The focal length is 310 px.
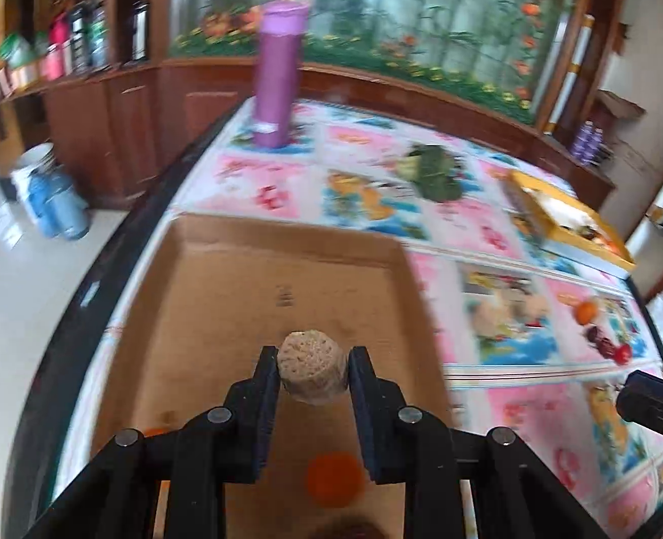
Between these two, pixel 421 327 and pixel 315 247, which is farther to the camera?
pixel 315 247

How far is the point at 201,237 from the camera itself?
0.26 metres

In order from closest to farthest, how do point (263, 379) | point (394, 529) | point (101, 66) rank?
point (263, 379)
point (394, 529)
point (101, 66)

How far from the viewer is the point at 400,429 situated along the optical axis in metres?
0.07

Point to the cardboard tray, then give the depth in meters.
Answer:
(216, 256), 0.264 meters

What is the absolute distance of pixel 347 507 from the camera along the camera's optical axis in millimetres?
147

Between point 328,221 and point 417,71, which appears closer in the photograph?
point 328,221

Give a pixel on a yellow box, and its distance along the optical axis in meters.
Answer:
[565, 215], 0.511 meters

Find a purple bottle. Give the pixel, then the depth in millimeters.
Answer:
[276, 75], 353 millimeters

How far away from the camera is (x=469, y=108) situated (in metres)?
1.14

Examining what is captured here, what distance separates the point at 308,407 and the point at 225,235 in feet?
0.54

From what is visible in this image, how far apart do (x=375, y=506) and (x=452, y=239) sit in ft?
0.98

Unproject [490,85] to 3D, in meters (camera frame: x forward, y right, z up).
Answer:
(1.135, 0.757, 0.858)

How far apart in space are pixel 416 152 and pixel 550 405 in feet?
1.18

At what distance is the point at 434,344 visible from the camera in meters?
0.20

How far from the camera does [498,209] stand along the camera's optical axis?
44.1cm

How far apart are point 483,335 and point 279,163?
12.80 inches

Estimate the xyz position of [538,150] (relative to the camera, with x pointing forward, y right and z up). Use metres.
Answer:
(1.229, 1.045, 0.595)

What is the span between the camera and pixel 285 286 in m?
0.26

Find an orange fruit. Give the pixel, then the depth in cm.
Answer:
(334, 478), 14.1 cm

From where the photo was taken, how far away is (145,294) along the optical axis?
19.5 centimetres
